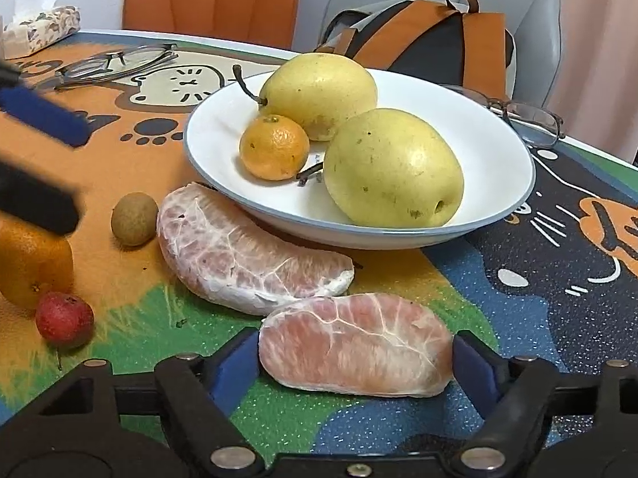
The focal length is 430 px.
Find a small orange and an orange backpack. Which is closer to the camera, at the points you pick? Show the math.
Small orange: at (274, 147), depth ~ 22.6 cm
Orange backpack: at (438, 41), depth ~ 64.1 cm
Comparison: 22.6 < 64.1
Closer to the camera: small orange
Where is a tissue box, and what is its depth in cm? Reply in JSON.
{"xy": [41, 27], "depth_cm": 46.4}
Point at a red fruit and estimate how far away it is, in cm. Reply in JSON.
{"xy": [64, 318], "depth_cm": 13.6}
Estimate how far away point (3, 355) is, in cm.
13.5
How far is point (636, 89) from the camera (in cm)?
113.5
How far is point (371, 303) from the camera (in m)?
0.143
